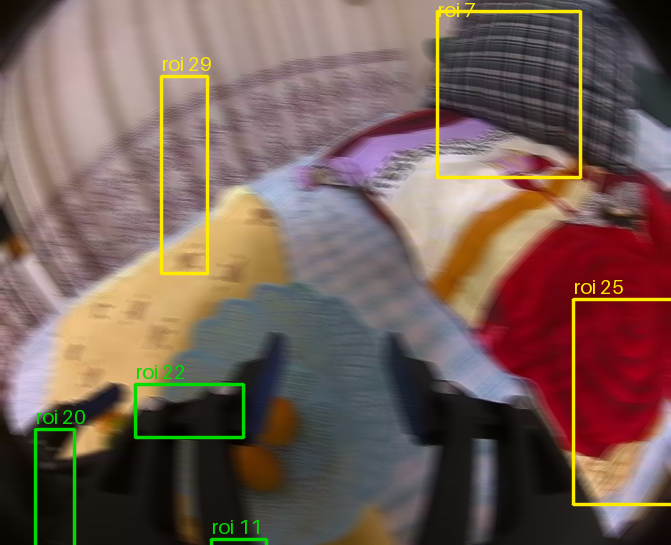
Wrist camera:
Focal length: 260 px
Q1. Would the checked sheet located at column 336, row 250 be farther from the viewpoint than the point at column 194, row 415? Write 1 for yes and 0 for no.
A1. 1

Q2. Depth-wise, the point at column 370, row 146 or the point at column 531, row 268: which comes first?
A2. the point at column 531, row 268

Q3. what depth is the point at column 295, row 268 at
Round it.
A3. 13 inches

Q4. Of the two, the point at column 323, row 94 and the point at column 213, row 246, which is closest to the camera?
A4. the point at column 213, row 246

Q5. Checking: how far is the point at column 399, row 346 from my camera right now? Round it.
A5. 4 inches

